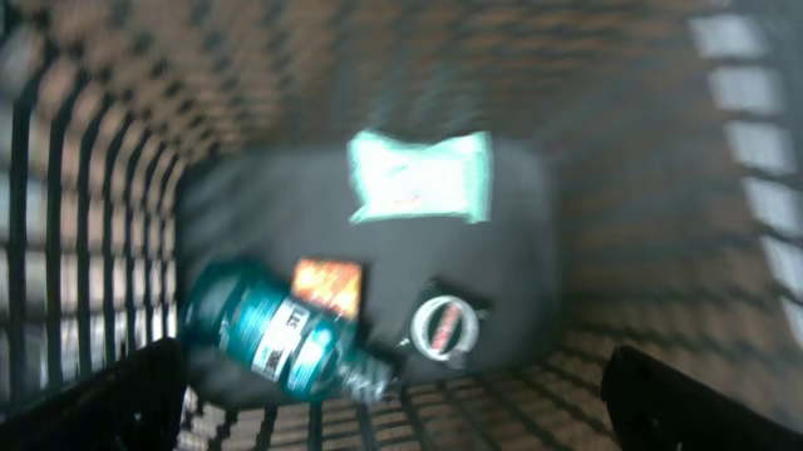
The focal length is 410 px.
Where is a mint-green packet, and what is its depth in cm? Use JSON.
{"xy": [420, 177], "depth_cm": 38.6}
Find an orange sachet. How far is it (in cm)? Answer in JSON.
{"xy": [329, 287], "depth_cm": 34.6}
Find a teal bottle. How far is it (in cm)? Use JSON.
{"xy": [270, 331], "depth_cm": 31.7}
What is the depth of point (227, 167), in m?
0.370
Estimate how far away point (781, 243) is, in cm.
22.5
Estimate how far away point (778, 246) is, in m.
0.226
